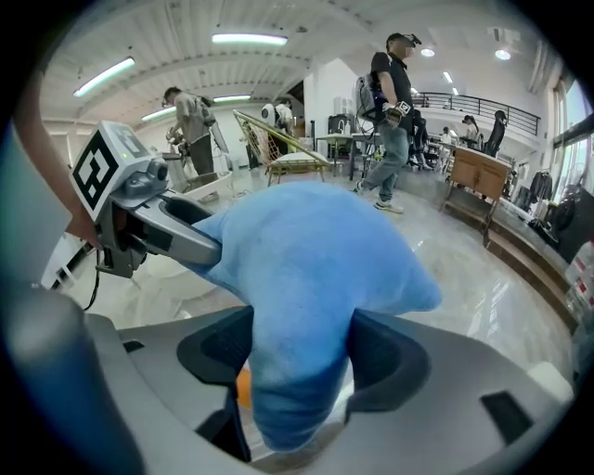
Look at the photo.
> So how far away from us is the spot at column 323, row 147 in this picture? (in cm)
~320 centimeters.
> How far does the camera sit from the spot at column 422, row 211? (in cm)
~128 centimeters.
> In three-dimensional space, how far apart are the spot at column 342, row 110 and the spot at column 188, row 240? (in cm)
~548 centimeters.
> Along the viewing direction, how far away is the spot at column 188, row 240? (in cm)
~11 centimeters.
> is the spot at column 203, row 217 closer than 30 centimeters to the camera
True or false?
True.
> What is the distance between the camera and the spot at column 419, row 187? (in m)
~1.69 meters.
